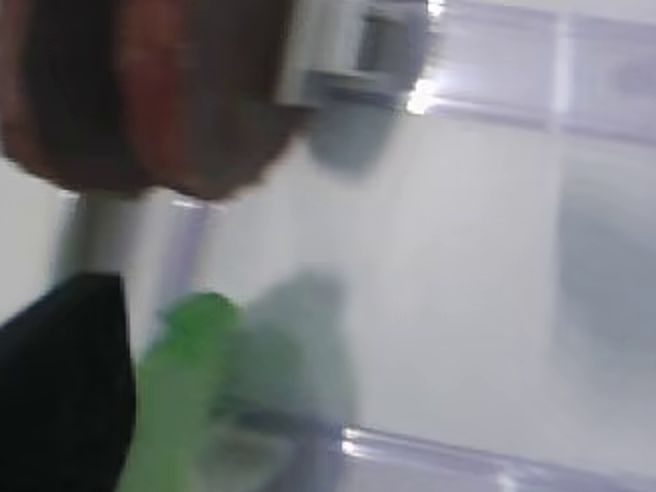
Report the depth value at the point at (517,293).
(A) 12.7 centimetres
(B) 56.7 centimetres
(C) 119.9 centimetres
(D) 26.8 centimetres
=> (D)
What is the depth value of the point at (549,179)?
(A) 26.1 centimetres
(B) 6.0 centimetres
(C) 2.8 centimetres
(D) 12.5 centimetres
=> (A)
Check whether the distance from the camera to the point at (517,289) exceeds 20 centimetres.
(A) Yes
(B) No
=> (A)
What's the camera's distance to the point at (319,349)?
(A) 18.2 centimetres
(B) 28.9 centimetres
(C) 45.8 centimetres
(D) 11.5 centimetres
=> (B)
